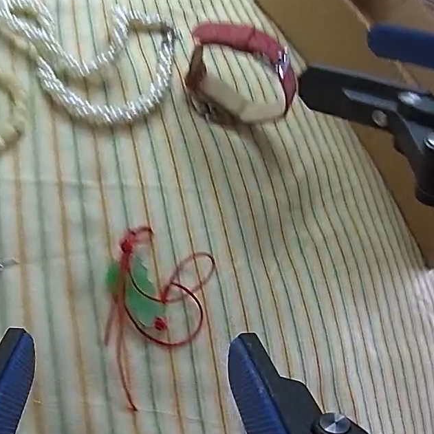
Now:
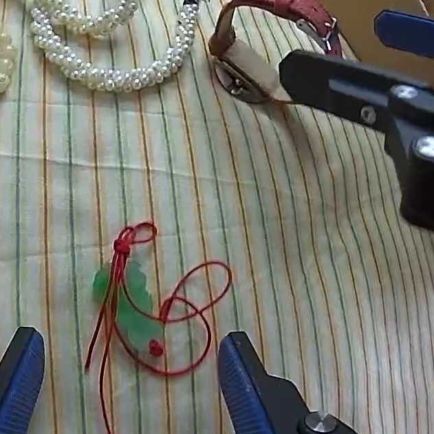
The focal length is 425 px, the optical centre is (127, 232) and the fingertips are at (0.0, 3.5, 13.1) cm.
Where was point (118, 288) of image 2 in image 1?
[126, 278]
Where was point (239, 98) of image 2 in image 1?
[213, 122]
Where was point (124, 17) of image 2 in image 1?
[113, 61]
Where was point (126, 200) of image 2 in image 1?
[127, 210]
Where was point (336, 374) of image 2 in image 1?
[313, 343]
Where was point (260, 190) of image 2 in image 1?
[234, 195]
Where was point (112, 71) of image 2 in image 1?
[107, 107]
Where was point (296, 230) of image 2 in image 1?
[267, 226]
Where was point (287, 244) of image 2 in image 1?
[261, 237]
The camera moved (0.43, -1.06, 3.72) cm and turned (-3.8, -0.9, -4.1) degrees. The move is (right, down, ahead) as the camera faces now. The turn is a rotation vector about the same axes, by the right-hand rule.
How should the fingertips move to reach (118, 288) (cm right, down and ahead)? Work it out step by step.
In image 1: (126, 278)
Lens distortion: small
Without the rotation = (126, 278) rotated by (3.8, 0.9, 4.1) degrees = (130, 250)
Shift in y = 250 - 288 = -38 px
Pixels from centre = 250 - 232 = 18 px
Depth = (focal length · move down - pixels from centre · move ahead) / shift = (425 · (-1.06) - 18 · 3.72) / (-38) = (-450.5 - 66.96) / (-38) = -517.46 / (-38) = 13.6 cm
Right of the camera = (x - centre x) · depth / focal length = (118 - 127) · 13.6 / 425 = -0.3 cm
Down from the camera = (y - centre y) · depth / focal length = (288 - 232) · 13.6 / 425 = 1.8 cm
Offset = (right, down, depth) - fingertips = (-0.3, 1.8, 13.6) - (0.0, 3.5, 13.1) = (-0.3, -1.7, 0.5) cm
Would the fingertips close on that exact spot? maybe
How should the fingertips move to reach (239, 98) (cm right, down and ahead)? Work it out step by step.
In image 1: (213, 122)
Lens distortion: too large to triangulate
Estimated depth ≈ 17.8 cm
Right of the camera ≈ 5.0 cm
Down from the camera ≈ -6.0 cm
Offset = (right, down, depth) - fingertips = (5.0, -6.0, 17.8) - (0.0, 3.5, 13.1) = (5.0, -9.5, 4.7) cm
Would the fingertips close on that exact spot? no
